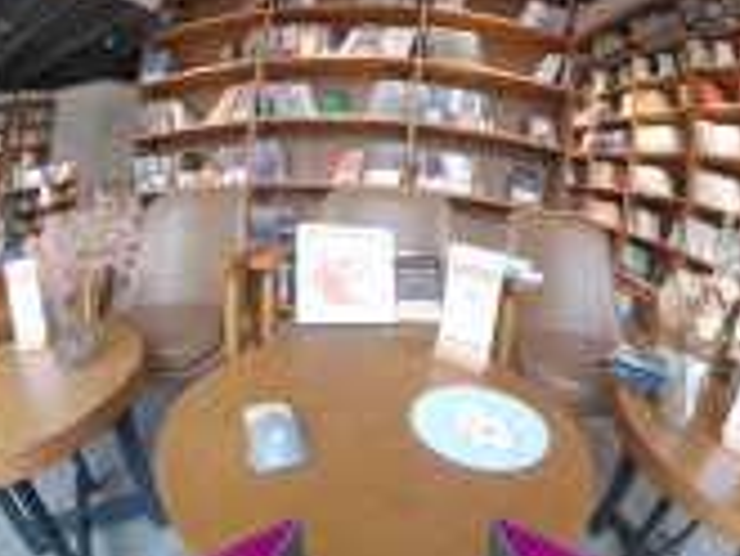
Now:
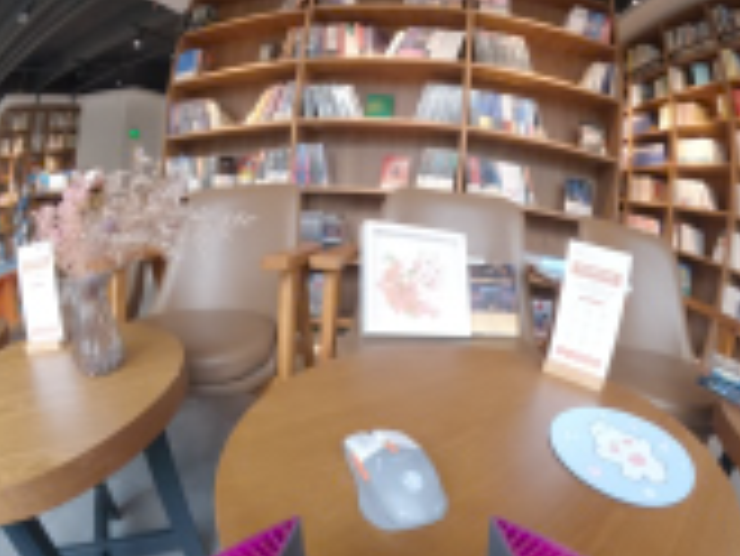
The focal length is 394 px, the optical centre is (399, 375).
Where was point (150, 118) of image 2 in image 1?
[122, 109]
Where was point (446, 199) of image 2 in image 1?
[382, 196]
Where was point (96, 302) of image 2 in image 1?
[73, 310]
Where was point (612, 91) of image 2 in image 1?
[564, 82]
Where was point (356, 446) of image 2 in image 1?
[250, 414]
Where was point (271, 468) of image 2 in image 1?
[194, 431]
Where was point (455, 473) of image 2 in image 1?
[323, 435]
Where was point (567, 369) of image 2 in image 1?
[452, 353]
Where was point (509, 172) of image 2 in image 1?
[455, 163]
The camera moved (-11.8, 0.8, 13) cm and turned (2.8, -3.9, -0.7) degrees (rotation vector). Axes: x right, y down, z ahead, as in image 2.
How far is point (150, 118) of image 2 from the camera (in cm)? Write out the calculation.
In image 1: (122, 109)
Lens distortion: too large to triangulate
Estimated depth ≈ 429.5 cm
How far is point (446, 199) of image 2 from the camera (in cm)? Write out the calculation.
In image 1: (382, 196)
Lens distortion: too large to triangulate
Estimated depth ≈ 112.6 cm
